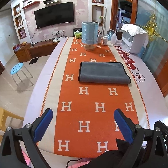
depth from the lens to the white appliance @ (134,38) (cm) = 53.2
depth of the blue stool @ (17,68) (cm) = 101.1
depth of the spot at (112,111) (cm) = 32.1
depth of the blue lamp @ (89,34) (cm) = 52.5
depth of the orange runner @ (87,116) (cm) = 30.9
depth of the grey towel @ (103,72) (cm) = 45.6
